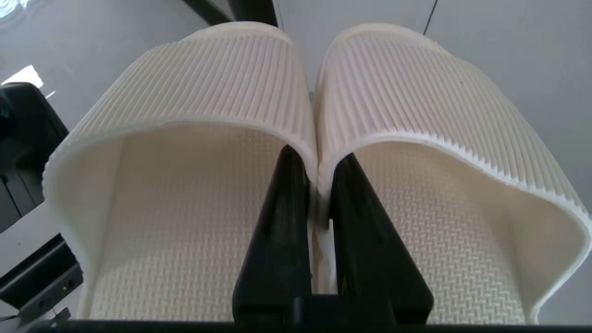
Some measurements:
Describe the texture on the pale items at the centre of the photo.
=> They have fine parallel ribs running along their surface.
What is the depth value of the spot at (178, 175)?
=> The z-distance from the camera to the spot at (178, 175) is 0.153 metres.
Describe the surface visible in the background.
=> It is a smooth, grey, floor-like surface with thin dark lines and a bright reflection on the left.
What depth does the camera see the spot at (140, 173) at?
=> In this image, the depth of the spot at (140, 173) is roughly 0.138 metres.
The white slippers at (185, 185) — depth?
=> The distance from the camera to the white slippers at (185, 185) is 0.150 metres.
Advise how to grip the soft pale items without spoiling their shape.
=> Pinch them gently where their inner edges meet, using only enough force to keep them from slipping.
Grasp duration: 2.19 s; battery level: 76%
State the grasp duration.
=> 2.19 s
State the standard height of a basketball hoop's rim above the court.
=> 10 feet (about 3.05 m)
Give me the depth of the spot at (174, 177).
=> The range from the camera to the spot at (174, 177) is 0.153 metres.
